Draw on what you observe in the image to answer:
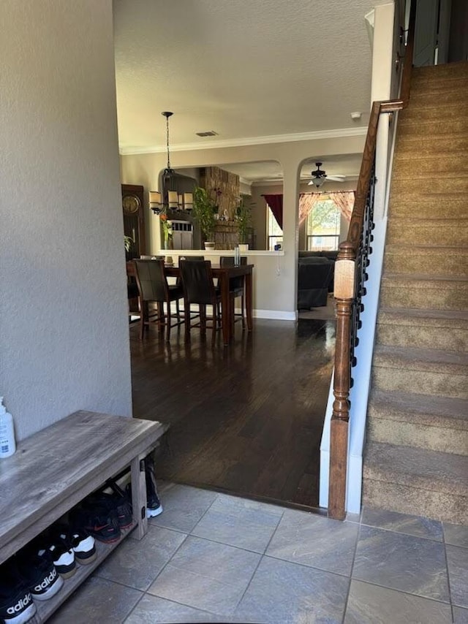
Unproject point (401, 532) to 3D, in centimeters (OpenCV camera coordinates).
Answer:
(66, 87, 169)

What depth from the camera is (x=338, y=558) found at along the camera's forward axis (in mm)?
1549

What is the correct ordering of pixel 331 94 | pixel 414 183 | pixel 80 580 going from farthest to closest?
pixel 331 94 > pixel 414 183 > pixel 80 580

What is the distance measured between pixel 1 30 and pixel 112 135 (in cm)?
57

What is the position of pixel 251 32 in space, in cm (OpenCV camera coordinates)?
(12, -187, 288)

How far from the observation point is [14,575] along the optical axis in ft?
4.03

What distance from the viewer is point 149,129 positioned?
536 centimetres

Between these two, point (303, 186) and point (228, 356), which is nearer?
point (228, 356)

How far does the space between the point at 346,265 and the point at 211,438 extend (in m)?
1.40

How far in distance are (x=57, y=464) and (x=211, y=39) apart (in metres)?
2.89

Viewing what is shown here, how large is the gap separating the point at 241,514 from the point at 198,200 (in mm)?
5086

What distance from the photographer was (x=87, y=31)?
1.67m

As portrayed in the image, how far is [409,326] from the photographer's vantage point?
2439 millimetres

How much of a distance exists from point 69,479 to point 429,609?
3.84 feet

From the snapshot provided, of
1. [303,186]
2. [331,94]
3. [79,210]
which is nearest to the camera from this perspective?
[79,210]

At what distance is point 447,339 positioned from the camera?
2.37m

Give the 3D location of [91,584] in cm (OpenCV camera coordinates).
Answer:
(-48, 92, 145)

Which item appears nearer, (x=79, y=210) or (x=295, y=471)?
(x=79, y=210)

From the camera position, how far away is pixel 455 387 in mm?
2148

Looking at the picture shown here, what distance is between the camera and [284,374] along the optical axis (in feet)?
12.2

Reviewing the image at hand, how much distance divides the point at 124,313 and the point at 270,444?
115 cm

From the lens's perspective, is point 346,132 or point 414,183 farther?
point 346,132

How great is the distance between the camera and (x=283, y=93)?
4.02m
